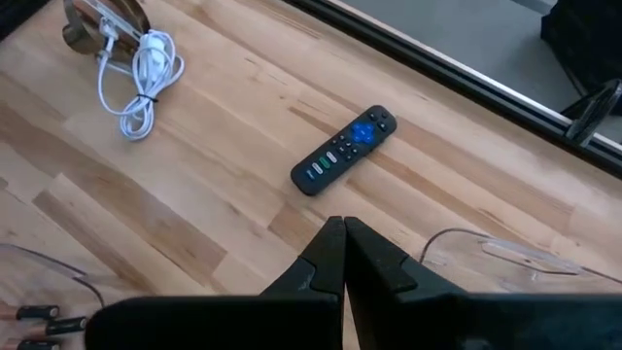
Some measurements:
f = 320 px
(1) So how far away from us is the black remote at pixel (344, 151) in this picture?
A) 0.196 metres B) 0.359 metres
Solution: B
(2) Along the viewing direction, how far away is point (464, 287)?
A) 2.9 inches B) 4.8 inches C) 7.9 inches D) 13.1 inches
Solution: D
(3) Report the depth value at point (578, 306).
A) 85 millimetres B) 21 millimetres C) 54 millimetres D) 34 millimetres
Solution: D
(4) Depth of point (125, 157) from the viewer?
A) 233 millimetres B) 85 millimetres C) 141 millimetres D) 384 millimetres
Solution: D
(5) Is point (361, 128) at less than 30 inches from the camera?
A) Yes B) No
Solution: A
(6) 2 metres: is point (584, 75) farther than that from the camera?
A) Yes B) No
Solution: B
